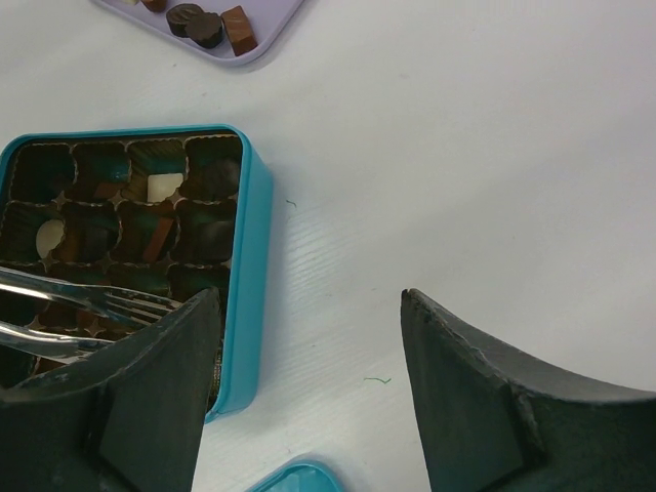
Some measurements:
Question: Should the hand be moved left or right to match up with the lilac tray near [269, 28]?
Answer: left

Question: Robot self-check: advance 1.5 inches in gripper direction; still short of the teal box near [247, 276]? Answer yes or no.
Answer: yes

Question: How much more forward travel do the fingers need to be level with the lilac tray, in inches? Just the number.
Answer: 11.4

Question: lateral delta fingertips to the teal box near [247, 276]
Use inches. Just the number. Positive means right.
Answer: -1.6

Question: Give the depth of the dark chocolate near [205, 25] relative to the camera. Use inches. Just the number.
Answer: 13.9

Question: Lateral offset direction of the dark chocolate near [205, 25] relative to the TCP: left or right?
Answer: left

